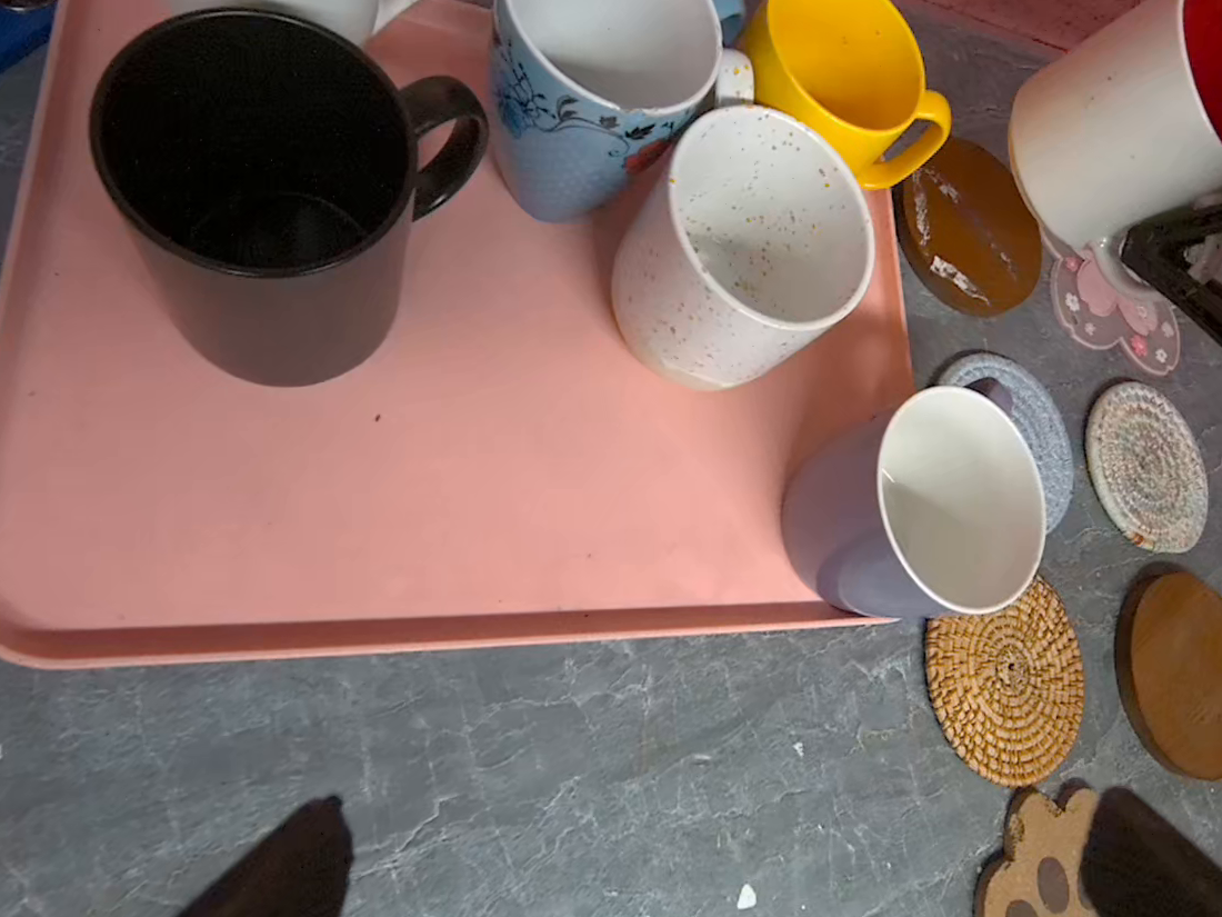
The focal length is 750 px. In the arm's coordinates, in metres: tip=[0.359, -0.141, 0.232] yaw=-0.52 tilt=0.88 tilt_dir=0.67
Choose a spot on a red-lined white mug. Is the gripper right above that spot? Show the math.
Red-lined white mug: at (1112, 139)
Spot straight below the gripper: (468, 738)
Offset right in the picture ≈ 0.211 m
Offset up in the picture ≈ 0.212 m
Picture right, in the arm's axes = (cos(yaw), sin(yaw)) = (cos(-0.52), sin(-0.52)) = (0.868, -0.497)
Picture up, in the arm's axes = (-sin(yaw), cos(yaw)) = (0.497, 0.868)
Move = offset right · picture right + offset up · picture up = 0.211 · (0.868, -0.497) + 0.212 · (0.497, 0.868) = (0.289, 0.079) m
Goal = tip + move = (0.359, -0.141) + (0.289, 0.079) = (0.648, -0.062) m
Distance to move = √(0.289² + 0.079²) = 0.300 m
Lined up (within 0.02 m)? 0.300 ≥ 0.02, so no
